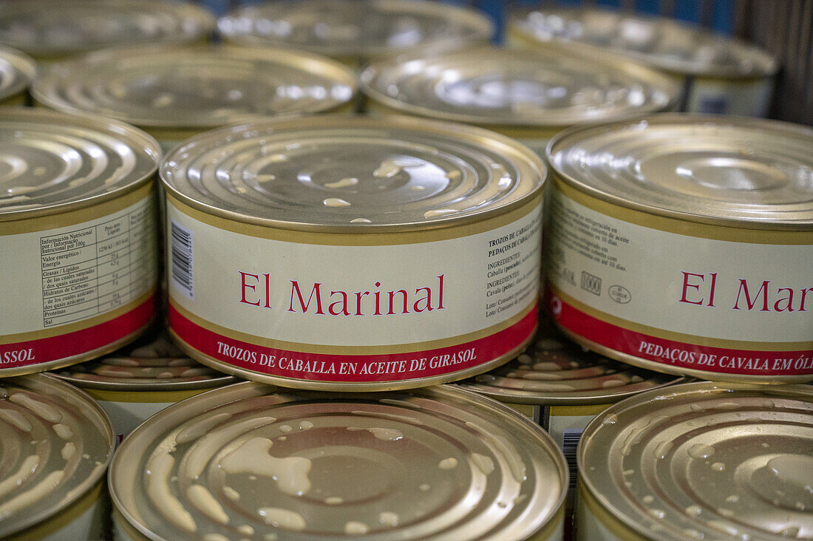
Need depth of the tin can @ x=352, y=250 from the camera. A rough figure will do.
51 centimeters
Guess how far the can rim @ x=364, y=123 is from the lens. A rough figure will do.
63 centimeters
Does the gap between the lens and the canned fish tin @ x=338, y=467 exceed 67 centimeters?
no
